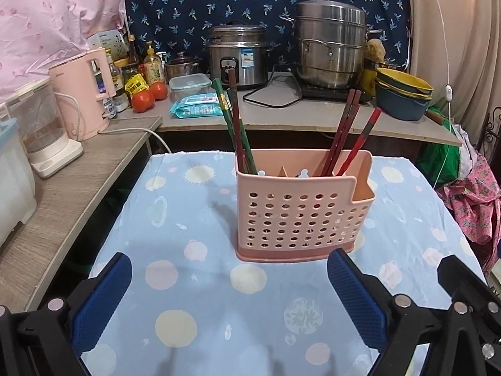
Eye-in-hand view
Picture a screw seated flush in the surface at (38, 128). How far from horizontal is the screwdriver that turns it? About 22°.
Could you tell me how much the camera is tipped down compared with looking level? About 41°.
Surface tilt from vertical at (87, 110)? About 4°.
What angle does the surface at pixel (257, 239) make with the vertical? About 3°.
